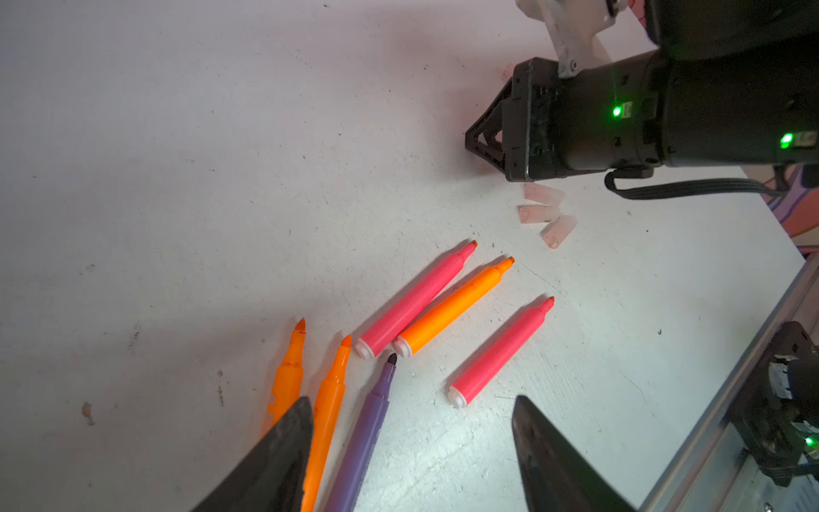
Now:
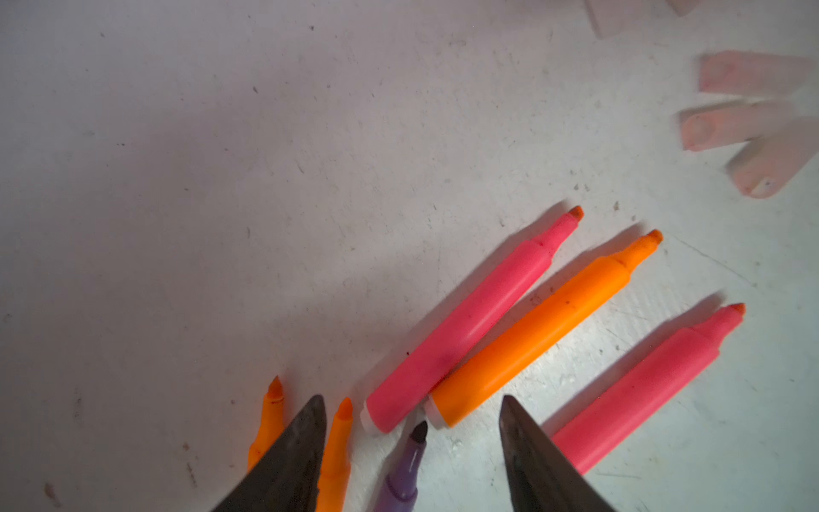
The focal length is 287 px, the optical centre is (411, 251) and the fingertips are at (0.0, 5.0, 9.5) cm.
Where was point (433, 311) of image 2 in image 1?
[400, 290]
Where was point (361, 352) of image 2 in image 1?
[355, 312]
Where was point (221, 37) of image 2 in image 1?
[286, 127]
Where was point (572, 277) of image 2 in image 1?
[474, 277]
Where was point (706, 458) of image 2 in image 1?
[549, 387]
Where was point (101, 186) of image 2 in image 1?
[191, 191]
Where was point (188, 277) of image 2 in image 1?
[243, 254]
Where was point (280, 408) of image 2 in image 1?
[303, 338]
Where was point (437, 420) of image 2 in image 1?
[403, 350]
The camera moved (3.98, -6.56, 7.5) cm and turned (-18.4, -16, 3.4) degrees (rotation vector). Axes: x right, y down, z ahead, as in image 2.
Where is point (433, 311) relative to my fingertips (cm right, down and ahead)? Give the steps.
In image 1: (400, 290)
Lens distortion: small
Without the rotation = (400, 290) rotated by (18.4, 16, -3.4) degrees = (482, 194)
Parallax in y = 194 − 311 = -117 px
Pixels from centre = 194 − 251 = -57 px
Depth = (focal length × move down − pixels from centre × move ahead) ÷ parallax = (287 × (-6.56) − (-57) × 7.5) ÷ (-117) = (-1882.72 − (-427.5)) ÷ (-117) = -1455.22 ÷ (-117) = 12.4 cm
Right of the camera ≈ 0.9 cm
Down from the camera ≈ 2.4 cm
From the fingertips = (right, down, depth) − fingertips = (0.9, 2.4, 12.4) − (0.0, 5.0, 9.5) = (0.9, -2.6, 2.9) cm
Between the fingers? no
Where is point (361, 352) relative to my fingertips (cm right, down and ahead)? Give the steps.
In image 1: (355, 312)
Lens distortion: small
Without the rotation = (355, 312) rotated by (18.4, 16, -3.4) degrees = (438, 219)
Parallax in y = 219 − 352 = -133 px
Pixels from centre = 219 − 251 = -32 px
Depth = (focal length × move down − pixels from centre × move ahead) ÷ parallax = (287 × (-6.56) − (-32) × 7.5) ÷ (-133) = (-1882.72 − (-240)) ÷ (-133) = -1642.72 ÷ (-133) = 12.4 cm
Right of the camera ≈ -2.1 cm
Down from the camera ≈ 4.1 cm
From the fingertips = (right, down, depth) − fingertips = (-2.1, 4.1, 12.4) − (0.0, 5.0, 9.5) = (-2.1, -0.9, 2.9) cm
Between the fingers? no
